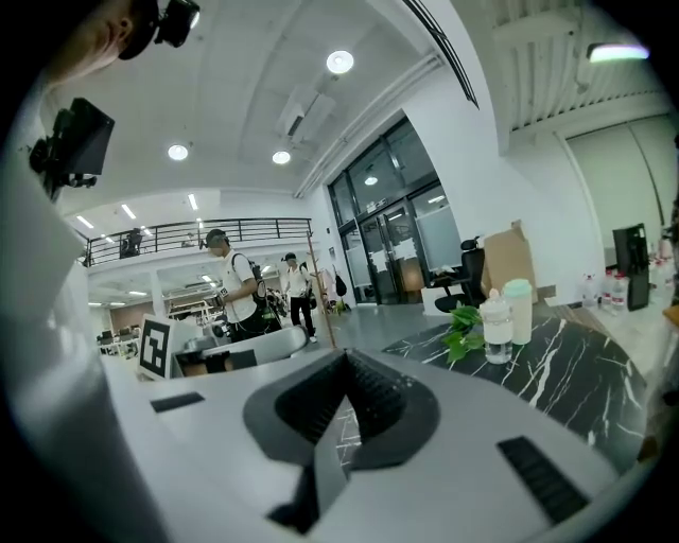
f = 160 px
### Pixel (413, 230) is less than 7 feet from camera, true? True or false?
False.

### Is distance camera to pixel (234, 326) smaller than 1.8 feet? True or false?
False.

### pixel (470, 198) vs pixel (413, 165), which is further away
pixel (413, 165)

### what depth is pixel (342, 169) at
Report lengths in feet.
14.9

